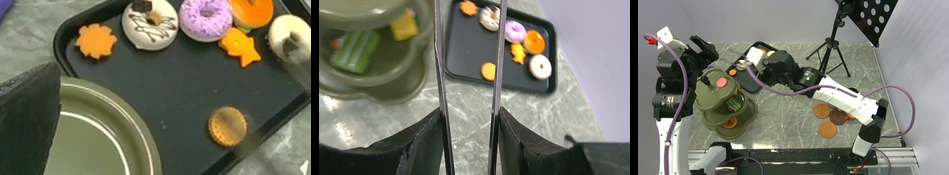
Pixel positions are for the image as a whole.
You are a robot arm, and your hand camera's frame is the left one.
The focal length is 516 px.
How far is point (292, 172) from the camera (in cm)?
63.5
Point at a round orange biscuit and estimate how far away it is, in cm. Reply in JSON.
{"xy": [227, 125], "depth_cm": 61.4}
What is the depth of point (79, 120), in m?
0.300
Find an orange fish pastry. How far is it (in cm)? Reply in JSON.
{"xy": [239, 44], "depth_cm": 67.1}
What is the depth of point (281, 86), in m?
0.686
